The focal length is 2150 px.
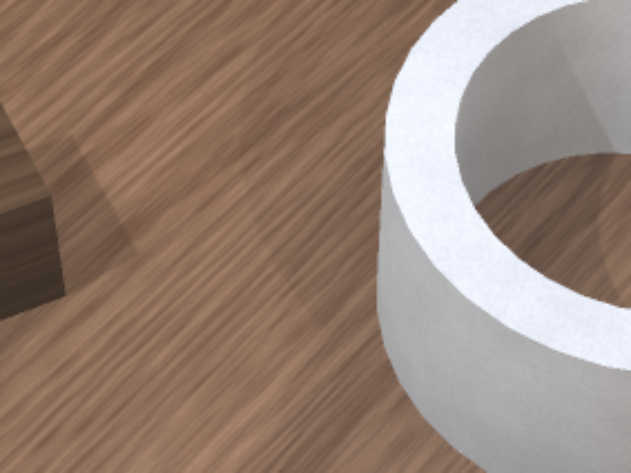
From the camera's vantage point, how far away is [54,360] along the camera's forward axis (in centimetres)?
41.9

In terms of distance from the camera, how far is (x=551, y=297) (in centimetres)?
36.9

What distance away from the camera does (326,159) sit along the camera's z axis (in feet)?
1.48

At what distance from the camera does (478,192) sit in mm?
439

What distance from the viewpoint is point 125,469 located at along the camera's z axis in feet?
1.33

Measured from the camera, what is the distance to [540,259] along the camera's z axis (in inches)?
17.12

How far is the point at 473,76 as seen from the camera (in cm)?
40.2

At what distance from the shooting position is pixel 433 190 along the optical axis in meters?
0.38
